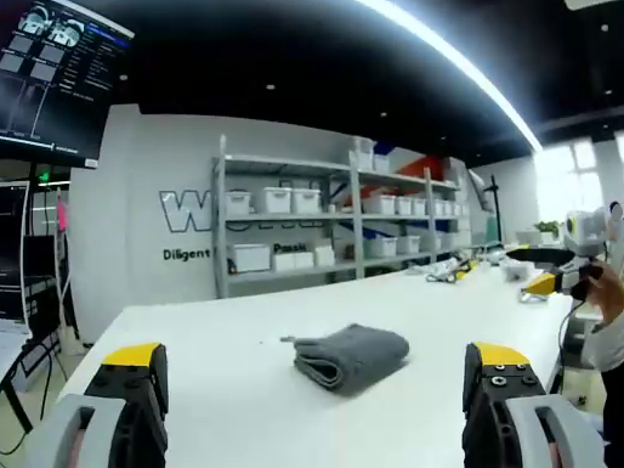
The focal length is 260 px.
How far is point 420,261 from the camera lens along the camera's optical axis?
12.454 ft

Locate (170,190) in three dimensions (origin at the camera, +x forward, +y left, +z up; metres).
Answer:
(2.458, 1.522, 0.471)

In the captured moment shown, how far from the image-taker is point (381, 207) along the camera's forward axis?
3.181m

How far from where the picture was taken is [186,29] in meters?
1.481

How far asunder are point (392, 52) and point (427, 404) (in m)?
2.829

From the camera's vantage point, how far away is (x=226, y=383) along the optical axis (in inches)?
15.98

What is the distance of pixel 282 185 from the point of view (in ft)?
10.218

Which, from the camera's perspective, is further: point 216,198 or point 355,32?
point 216,198

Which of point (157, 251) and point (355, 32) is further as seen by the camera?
point (157, 251)

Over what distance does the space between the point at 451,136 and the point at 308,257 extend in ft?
11.357

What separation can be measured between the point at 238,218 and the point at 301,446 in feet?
7.078

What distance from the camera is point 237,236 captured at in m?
2.838

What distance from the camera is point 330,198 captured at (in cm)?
346.2

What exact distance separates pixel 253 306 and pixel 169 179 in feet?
7.006

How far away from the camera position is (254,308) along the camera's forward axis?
3.230 ft

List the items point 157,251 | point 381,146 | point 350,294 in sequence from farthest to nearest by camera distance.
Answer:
point 381,146 → point 157,251 → point 350,294

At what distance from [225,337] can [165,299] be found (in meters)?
2.193

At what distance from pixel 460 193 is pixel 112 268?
5725 mm

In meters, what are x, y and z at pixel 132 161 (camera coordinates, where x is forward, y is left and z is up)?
(2.219, 1.933, 0.787)

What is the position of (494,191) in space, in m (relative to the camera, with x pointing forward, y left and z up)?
(1.898, -1.661, 0.387)

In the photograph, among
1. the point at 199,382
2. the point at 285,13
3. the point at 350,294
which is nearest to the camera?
the point at 199,382

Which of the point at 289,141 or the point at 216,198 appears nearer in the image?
the point at 216,198

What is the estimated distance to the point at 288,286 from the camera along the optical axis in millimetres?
3016
